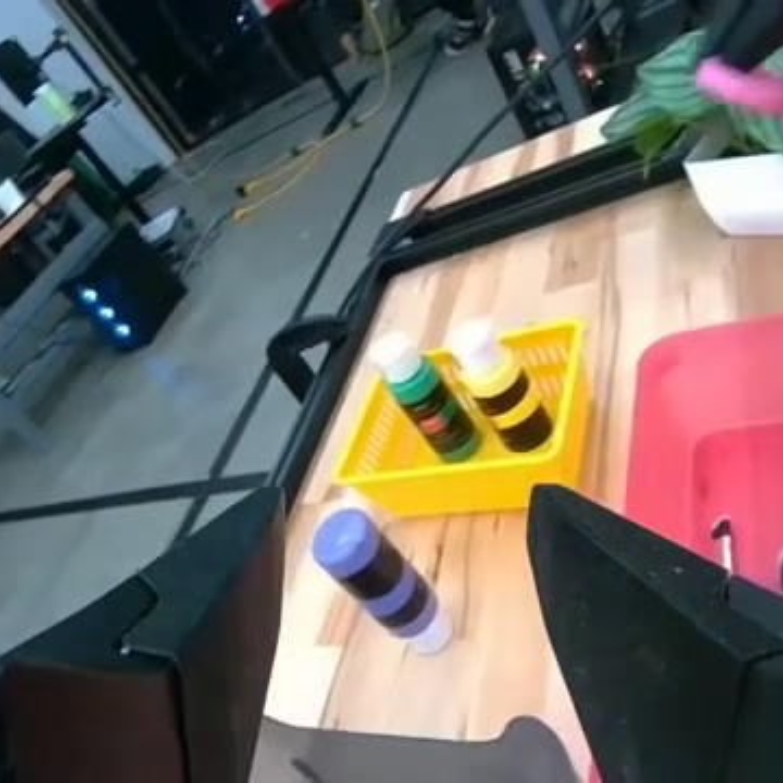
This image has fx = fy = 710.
Q1. Say whether the purple bottle located at column 359, row 557 is less than 150 millimetres from the pincer tips.
A1. Nope.

Q2. Say whether the white cap located at column 394, row 351 is less than 200 millimetres from the pincer tips.
A2. Nope.

